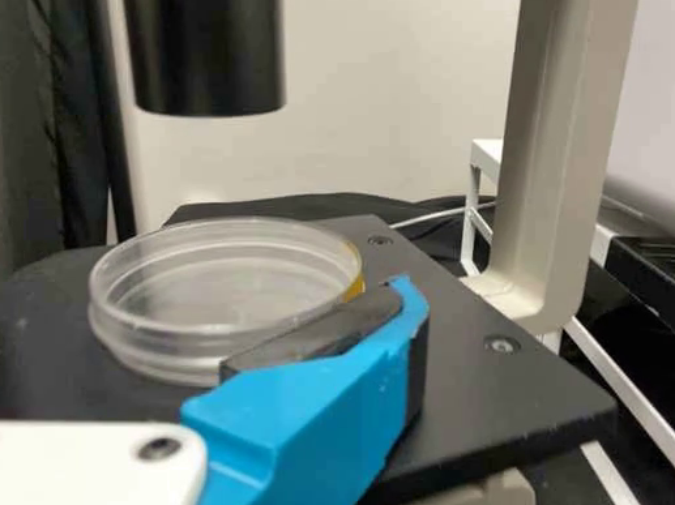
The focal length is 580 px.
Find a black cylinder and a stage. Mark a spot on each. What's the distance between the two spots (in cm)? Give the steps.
Black cylinder: pixel (201, 20), depth ≈ 14.4 cm
Stage: pixel (503, 410), depth ≈ 15.3 cm
Difference in the image plane ≈ 12.4 cm
Depth difference = 15.3 − 14.4 = 0.9 cm
Distance = √(difference in the image plane² + depth difference²) = √(12.4² + 0.9²) = 12.4 cm
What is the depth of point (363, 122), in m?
0.864
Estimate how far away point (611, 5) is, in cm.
19.6
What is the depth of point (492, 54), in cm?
84.7
